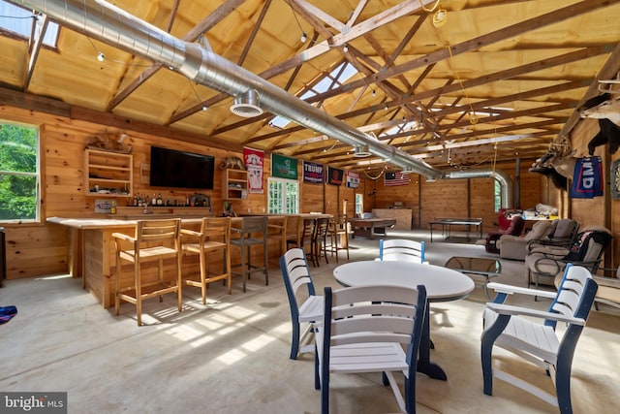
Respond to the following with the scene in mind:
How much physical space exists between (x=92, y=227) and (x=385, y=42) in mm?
4806

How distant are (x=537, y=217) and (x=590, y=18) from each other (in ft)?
18.3

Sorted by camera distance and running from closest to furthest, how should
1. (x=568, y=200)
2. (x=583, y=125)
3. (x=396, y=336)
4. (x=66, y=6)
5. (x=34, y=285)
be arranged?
(x=396, y=336)
(x=66, y=6)
(x=34, y=285)
(x=583, y=125)
(x=568, y=200)

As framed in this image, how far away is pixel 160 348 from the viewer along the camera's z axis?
221cm

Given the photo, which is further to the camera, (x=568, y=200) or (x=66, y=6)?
(x=568, y=200)

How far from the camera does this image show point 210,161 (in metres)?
6.58

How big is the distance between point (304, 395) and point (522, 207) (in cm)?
1255

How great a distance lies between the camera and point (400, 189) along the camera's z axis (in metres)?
13.6

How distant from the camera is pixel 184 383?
1.79m

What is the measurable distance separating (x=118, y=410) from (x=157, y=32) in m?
3.00

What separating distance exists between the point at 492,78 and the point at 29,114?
717cm

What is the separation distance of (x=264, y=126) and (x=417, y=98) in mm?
4003

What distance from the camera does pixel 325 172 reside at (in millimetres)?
10961

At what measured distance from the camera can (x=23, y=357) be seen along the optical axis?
2.06 metres

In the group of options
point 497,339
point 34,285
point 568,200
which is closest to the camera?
point 497,339

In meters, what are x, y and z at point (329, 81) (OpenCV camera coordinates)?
(0.46, -2.90, 6.30)

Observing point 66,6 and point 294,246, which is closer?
point 66,6

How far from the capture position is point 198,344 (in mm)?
2285

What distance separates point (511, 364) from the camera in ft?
6.72

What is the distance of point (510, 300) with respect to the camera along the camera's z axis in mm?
3451

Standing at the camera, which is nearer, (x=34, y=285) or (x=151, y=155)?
(x=34, y=285)

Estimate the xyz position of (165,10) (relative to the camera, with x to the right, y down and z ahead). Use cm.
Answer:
(-192, -261, 360)

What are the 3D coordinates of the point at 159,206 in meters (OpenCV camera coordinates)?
(-3.18, -0.02, 5.73)
